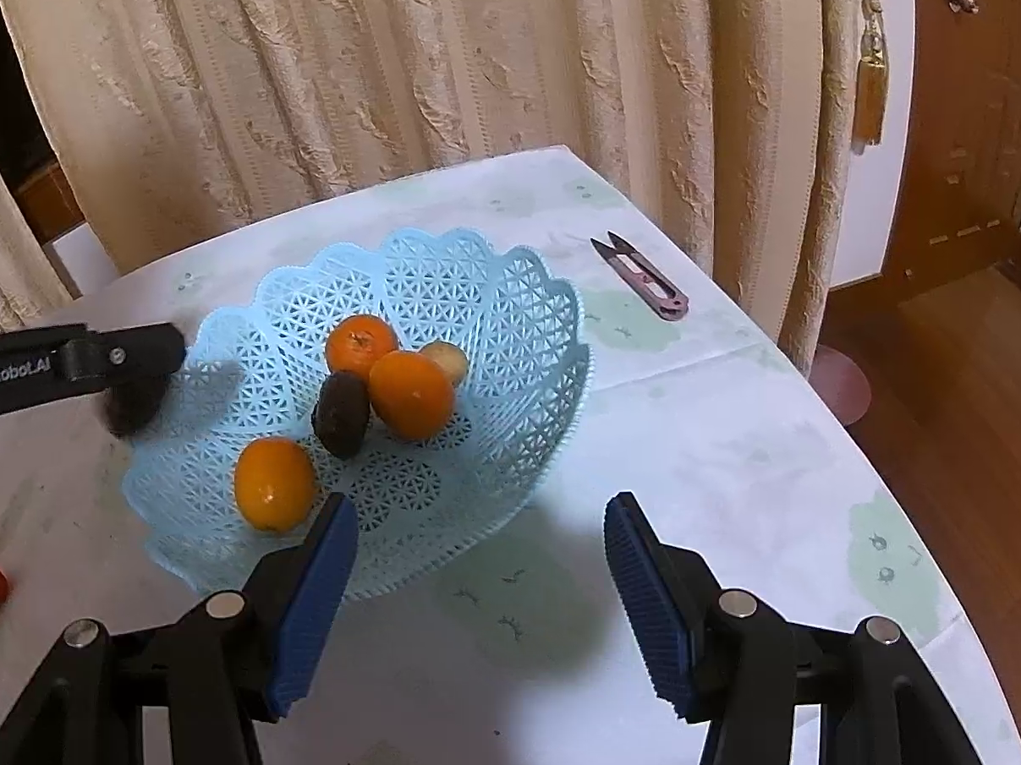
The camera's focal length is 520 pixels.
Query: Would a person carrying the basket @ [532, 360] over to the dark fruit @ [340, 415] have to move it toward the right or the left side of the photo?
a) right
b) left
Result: b)
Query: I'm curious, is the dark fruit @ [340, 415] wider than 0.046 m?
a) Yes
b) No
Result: b)
